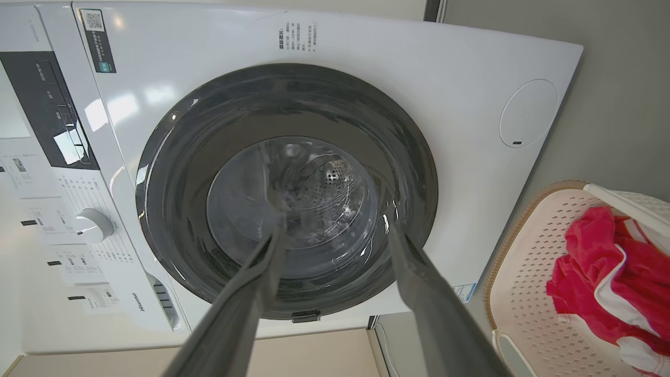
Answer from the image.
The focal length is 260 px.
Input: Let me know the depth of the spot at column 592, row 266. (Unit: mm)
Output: 264mm
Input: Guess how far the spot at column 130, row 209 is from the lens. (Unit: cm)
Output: 33.4cm
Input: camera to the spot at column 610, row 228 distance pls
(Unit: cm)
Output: 26.0cm
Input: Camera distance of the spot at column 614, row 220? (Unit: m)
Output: 0.264m
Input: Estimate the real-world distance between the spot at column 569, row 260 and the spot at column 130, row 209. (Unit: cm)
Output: 57.3cm
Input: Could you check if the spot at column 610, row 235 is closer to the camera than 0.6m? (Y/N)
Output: Y
